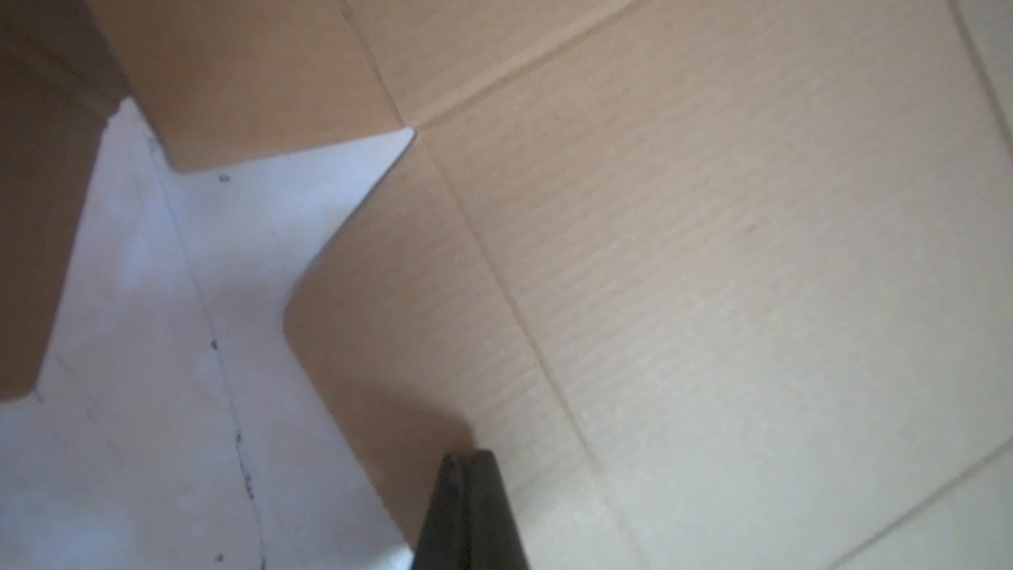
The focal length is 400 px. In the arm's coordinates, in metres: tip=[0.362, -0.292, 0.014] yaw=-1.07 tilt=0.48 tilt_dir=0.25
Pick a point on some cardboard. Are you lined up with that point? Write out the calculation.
Cardboard: pixel (679, 273)
Where the gripper would land: (462, 474)
Gap right in the image ≈ 0.054 m
Gap up in the image ≈ 0.045 m
Image right, in the arm's axes = (cos(yaw), sin(yaw)) = (cos(-1.07), sin(-1.07)) = (0.480, -0.877)
Image up, in the arm's axes = (-sin(yaw), cos(yaw)) = (0.877, 0.480)
Move = gap right × image right + gap up × image up = 0.054 × (0.480, -0.877) + 0.045 × (0.877, 0.480) = (0.065, -0.026) m
Goal = tip + move = (0.362, -0.292) + (0.065, -0.026) = (0.427, -0.318) m
Length of the move = √(0.065² + (-0.026)²) = 0.070 m
Lined up (within 0.02 m)? 0.070 ≥ 0.02, so no
